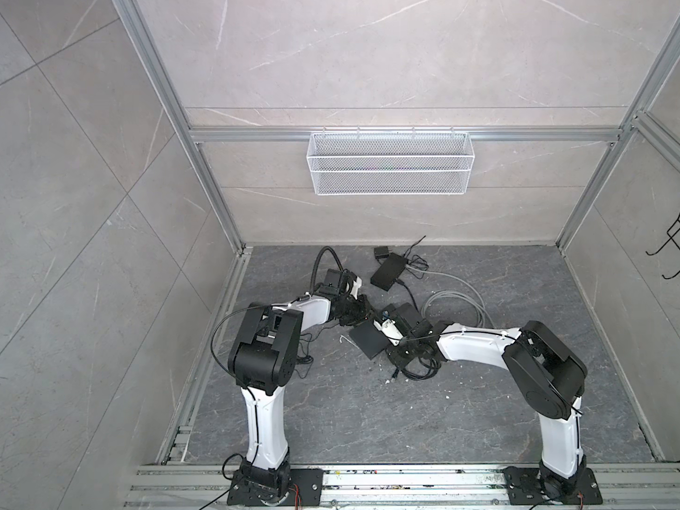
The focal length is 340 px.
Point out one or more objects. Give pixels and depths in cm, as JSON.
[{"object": "black power adapter with cable", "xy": [381, 252], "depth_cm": 120.0}, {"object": "long black ethernet cable", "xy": [397, 279], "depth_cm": 112.4}, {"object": "aluminium mounting rail", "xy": [152, 487], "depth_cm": 75.7}, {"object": "white wire mesh basket", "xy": [335, 169], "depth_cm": 95.9}]
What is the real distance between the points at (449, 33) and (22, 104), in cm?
80.4
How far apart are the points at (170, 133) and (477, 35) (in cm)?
80.2
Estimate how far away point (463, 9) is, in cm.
73.7
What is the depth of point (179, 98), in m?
0.877
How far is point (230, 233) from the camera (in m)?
1.210
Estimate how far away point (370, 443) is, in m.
0.809
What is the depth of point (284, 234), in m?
1.236
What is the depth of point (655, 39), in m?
0.791
